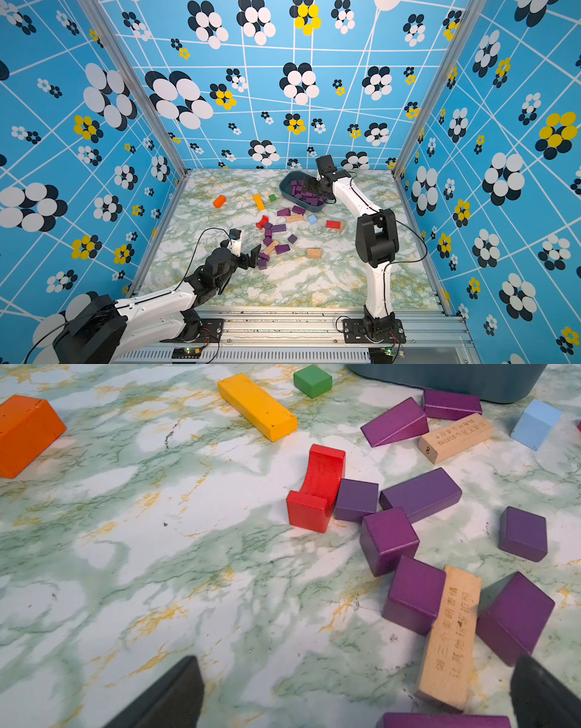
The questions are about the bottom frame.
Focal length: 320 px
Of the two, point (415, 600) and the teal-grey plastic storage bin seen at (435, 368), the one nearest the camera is point (415, 600).
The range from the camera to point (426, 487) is 23.5cm.
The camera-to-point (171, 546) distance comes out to 24.4cm.
